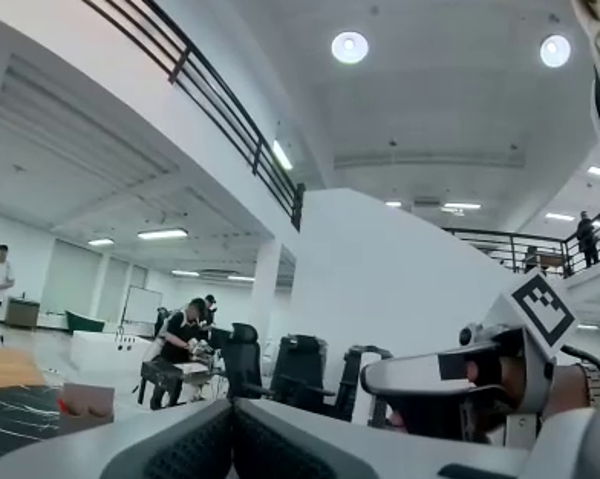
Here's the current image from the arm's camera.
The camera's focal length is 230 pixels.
Distance of pixel (383, 317) from the lens? (Unit: centimetres)
=> 365 centimeters, roughly.
the depth at pixel (114, 153)? (Unit: centimetres)
=> Depth: 198 centimeters.
I need to know which of pixel (234, 112) and pixel (417, 260) is farther from the camera.
=> It would be pixel (417, 260).
Pixel (100, 97) vs pixel (241, 334): is the first one farther from the camera?
=> no
what is distance between pixel (114, 153) and pixel (152, 224)
(Unit: centimetres)
=> It's about 203 centimeters.
what's the real distance pixel (383, 317) to pixel (100, 97)
(Unit: centimetres)
=> Just about 427 centimeters.
What's the depth of pixel (152, 224) in this frame? (Unit: centimetres)
=> 374 centimeters.
